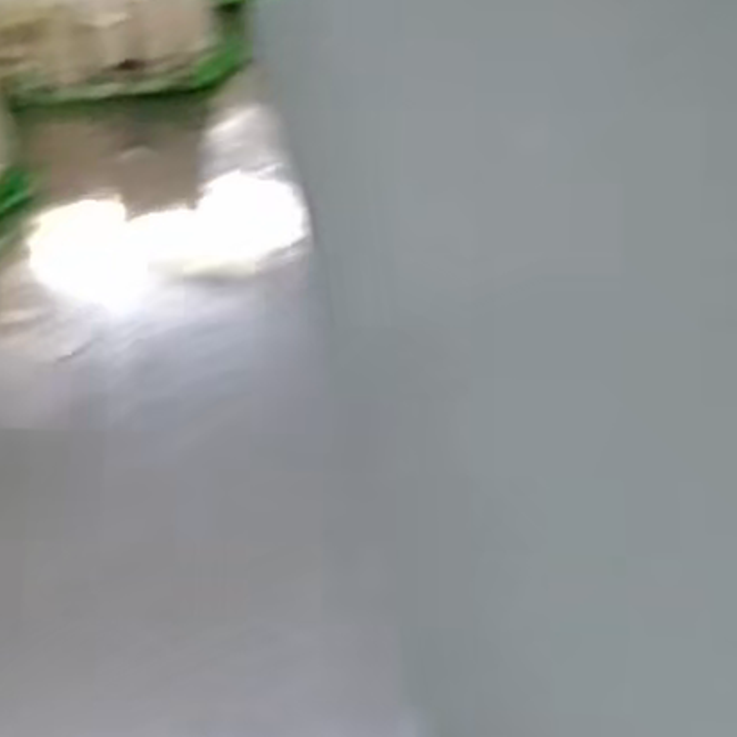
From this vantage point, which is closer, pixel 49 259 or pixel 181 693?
pixel 181 693

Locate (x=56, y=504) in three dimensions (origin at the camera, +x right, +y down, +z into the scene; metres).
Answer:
(-0.181, 0.078, 0.805)

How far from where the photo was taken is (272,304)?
84.6 centimetres

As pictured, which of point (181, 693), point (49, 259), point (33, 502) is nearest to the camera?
point (181, 693)

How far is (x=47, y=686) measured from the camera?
2.426 ft

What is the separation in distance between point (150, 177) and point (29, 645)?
380 millimetres

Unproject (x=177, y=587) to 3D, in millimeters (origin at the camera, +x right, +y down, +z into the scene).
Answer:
(-104, 117, 763)

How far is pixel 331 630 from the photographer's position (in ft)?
2.377

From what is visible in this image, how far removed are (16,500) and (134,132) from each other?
30.3 centimetres

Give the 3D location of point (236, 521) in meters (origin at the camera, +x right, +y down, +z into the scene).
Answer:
(-0.074, 0.083, 0.776)

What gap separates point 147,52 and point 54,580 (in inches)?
14.68

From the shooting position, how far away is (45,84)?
94.3 centimetres

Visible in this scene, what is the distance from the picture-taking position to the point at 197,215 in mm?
1031

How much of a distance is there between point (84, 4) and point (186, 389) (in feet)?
0.929

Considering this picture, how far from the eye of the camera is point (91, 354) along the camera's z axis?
2.773ft

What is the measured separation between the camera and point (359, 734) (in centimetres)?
68.4

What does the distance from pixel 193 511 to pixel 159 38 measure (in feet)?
1.131

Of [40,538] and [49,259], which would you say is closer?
[40,538]

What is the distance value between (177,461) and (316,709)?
174 millimetres

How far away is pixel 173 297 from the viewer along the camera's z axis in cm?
86.9

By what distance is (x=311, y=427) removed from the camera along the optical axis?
2.630 ft

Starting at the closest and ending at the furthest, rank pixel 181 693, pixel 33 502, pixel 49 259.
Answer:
pixel 181 693 → pixel 33 502 → pixel 49 259

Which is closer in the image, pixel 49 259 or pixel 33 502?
pixel 33 502
